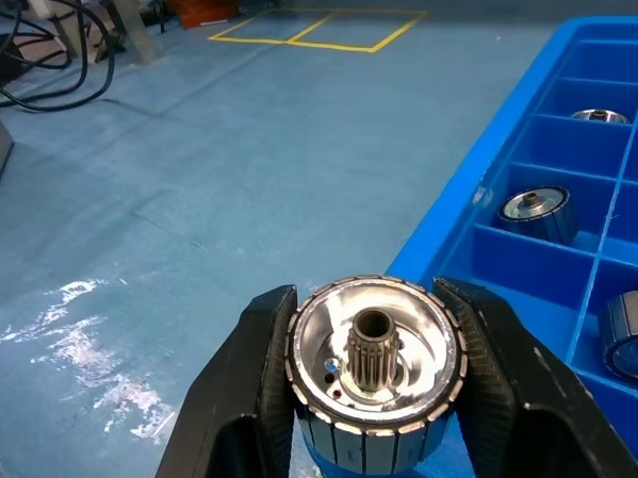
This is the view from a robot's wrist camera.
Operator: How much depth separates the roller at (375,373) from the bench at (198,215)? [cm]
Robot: Roughly 27cm.
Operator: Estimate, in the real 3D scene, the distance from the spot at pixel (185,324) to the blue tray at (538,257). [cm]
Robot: Roughly 20cm.
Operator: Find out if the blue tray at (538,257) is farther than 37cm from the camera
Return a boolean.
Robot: False
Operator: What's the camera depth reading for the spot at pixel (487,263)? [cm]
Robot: Roughly 21cm.
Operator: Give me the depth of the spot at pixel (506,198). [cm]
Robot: Roughly 24cm.
